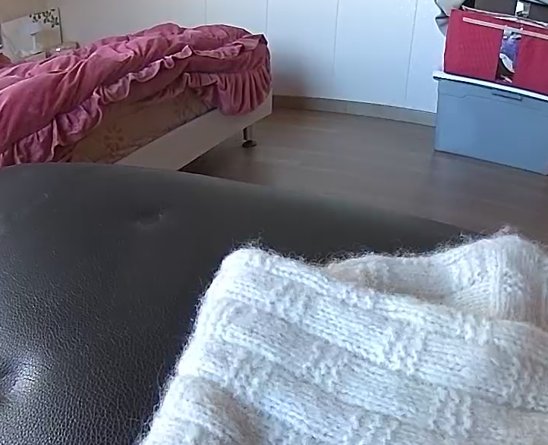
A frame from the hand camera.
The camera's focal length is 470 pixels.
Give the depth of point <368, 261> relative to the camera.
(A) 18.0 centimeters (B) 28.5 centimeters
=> (A) 18.0 centimeters
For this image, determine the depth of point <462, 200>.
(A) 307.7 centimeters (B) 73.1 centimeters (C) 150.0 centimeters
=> (C) 150.0 centimeters
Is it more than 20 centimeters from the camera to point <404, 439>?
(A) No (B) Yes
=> (A) No
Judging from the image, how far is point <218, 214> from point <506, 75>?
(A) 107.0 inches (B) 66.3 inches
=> (B) 66.3 inches
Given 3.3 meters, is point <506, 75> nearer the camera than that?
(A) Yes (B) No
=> (A) Yes
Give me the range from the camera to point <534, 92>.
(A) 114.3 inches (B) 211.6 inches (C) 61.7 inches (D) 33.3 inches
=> (C) 61.7 inches
